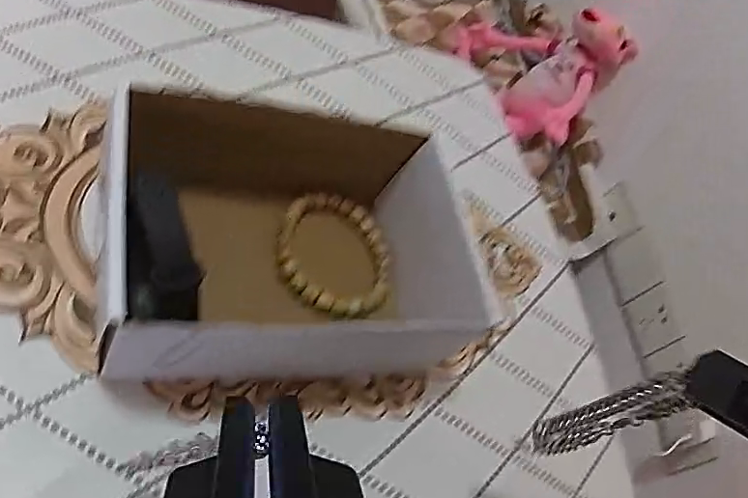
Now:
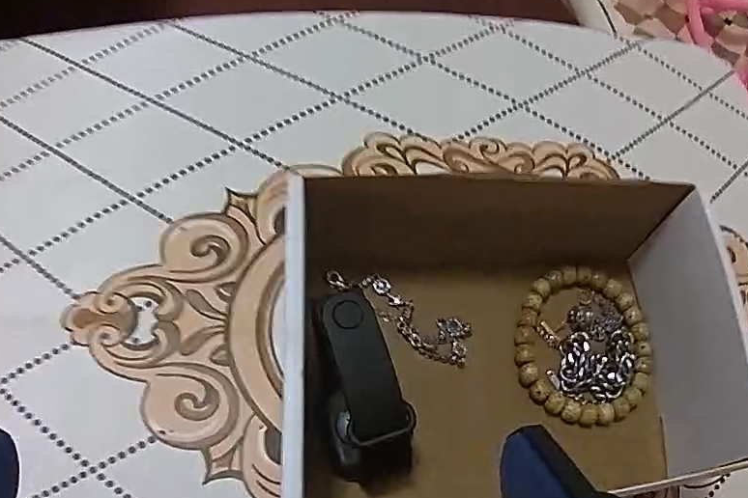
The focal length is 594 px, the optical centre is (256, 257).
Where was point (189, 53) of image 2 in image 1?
[26, 2]
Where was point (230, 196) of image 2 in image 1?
[50, 116]
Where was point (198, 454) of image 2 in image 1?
[16, 316]
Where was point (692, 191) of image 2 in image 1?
[428, 141]
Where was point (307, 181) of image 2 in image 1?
[130, 90]
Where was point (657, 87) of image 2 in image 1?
[415, 81]
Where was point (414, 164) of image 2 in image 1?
hidden
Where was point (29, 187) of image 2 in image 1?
out of view
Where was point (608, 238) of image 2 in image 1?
[358, 177]
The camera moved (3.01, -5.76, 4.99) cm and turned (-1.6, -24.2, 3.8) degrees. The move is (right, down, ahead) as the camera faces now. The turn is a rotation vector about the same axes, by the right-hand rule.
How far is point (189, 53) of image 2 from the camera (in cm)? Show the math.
Match in image 1: (26, 2)
Lens distortion: too large to triangulate
Depth by eye ~ 34.2 cm
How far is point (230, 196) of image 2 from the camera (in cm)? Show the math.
Match in image 1: (50, 116)
Lens distortion: too large to triangulate
Depth by eye ~ 29.2 cm
